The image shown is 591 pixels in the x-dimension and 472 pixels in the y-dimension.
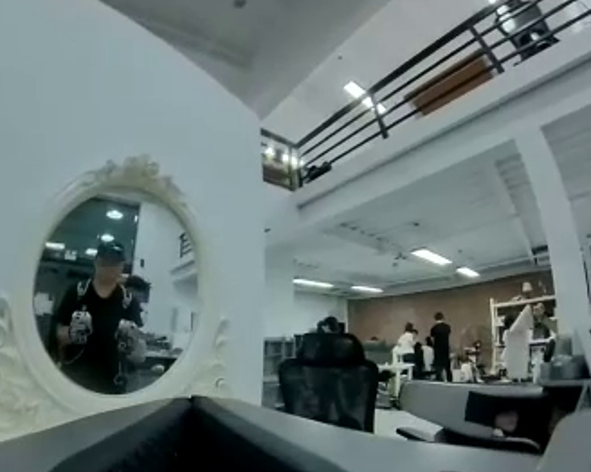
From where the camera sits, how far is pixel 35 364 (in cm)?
38.0

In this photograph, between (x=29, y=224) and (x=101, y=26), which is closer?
(x=29, y=224)

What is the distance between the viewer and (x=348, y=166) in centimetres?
322.5

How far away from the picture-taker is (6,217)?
0.412 metres

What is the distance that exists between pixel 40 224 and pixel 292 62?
202.64 inches

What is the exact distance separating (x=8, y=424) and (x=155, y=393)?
0.379 metres

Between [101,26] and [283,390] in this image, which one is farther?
[283,390]

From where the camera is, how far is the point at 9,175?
1.427 ft

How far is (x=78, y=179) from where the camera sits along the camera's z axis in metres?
0.568

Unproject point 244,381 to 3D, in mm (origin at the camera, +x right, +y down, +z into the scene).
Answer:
(-135, 449, 776)

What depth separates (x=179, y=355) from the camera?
2.202 feet

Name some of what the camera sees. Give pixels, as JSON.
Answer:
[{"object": "mirror", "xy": [119, 292]}]

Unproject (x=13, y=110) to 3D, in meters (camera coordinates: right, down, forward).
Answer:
(-0.739, -0.397, 0.466)

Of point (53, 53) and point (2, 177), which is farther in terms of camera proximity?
point (53, 53)

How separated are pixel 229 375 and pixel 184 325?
0.680 ft

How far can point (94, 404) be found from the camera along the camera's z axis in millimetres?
451

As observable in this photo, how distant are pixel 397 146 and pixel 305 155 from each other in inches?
67.10

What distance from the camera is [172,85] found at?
907 mm
